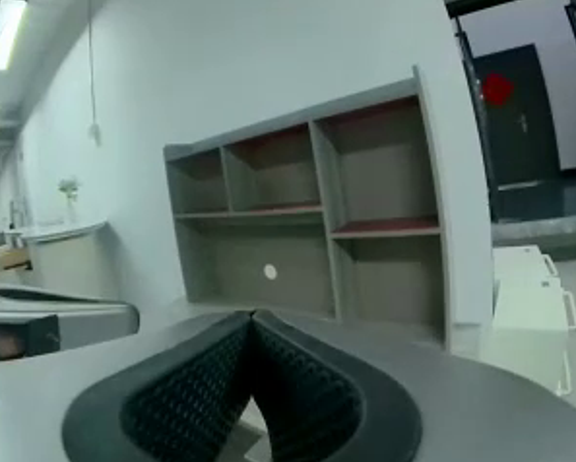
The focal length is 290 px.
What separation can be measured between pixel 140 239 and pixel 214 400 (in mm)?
1418

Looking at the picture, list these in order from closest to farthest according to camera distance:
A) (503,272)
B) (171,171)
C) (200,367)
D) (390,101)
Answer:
(200,367), (390,101), (171,171), (503,272)

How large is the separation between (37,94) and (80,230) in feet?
7.361

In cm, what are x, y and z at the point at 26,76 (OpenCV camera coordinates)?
(-289.2, -155.3, 219.3)

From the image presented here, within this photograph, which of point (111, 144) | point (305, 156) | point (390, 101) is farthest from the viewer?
point (111, 144)

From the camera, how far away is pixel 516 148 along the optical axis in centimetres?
339.9

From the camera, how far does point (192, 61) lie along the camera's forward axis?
90.3 centimetres

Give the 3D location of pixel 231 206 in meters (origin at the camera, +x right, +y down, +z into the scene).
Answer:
(-0.159, -0.066, 0.818)

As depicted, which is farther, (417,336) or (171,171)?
(171,171)

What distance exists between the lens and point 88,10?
1.292 metres

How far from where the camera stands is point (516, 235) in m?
2.619

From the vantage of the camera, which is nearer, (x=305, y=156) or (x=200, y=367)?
(x=200, y=367)

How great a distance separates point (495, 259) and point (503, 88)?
3.375 metres

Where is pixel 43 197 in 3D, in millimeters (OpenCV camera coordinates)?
(-2384, -225, 2325)

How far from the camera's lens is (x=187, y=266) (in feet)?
3.402

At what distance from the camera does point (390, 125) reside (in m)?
0.629

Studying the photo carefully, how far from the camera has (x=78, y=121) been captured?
61.45 inches

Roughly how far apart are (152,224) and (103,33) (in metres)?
1.151

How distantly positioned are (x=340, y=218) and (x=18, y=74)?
3.662 meters

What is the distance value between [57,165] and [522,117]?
535.7 cm

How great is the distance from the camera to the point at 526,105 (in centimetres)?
314.9

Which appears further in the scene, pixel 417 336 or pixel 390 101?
pixel 417 336

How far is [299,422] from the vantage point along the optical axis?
0.091 m
